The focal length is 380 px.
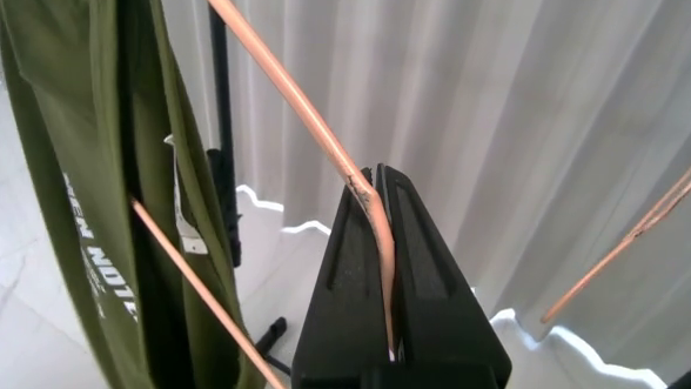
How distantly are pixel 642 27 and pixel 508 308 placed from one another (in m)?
0.90

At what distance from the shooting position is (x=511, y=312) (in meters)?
1.30

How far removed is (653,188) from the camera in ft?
2.98

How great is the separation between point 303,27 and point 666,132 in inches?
38.50

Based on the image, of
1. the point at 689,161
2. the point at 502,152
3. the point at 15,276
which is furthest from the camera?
the point at 15,276

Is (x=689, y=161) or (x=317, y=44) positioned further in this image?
(x=317, y=44)

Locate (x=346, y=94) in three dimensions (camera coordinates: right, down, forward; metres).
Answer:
(0.002, -0.322, 1.216)

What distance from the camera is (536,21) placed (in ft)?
2.81

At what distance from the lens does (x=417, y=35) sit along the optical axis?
1008 mm

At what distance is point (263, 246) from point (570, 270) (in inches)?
41.63

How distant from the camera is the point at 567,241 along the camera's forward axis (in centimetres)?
108.6

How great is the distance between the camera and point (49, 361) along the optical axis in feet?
3.48

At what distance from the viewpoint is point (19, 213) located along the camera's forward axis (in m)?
1.48

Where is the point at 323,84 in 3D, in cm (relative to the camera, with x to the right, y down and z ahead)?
(-7.1, -36.3, 123.6)

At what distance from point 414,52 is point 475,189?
445 millimetres

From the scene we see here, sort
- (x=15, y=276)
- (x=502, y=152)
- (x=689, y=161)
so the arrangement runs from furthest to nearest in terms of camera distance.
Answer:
(x=15, y=276)
(x=502, y=152)
(x=689, y=161)

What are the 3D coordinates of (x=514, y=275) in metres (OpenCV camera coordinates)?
(0.530, 0.254, 1.196)

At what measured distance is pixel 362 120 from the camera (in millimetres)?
1237

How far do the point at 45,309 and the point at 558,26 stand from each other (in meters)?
1.65

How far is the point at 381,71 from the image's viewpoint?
111.4 cm

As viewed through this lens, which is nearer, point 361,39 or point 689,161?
point 689,161

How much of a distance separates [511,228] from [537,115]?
0.37 metres
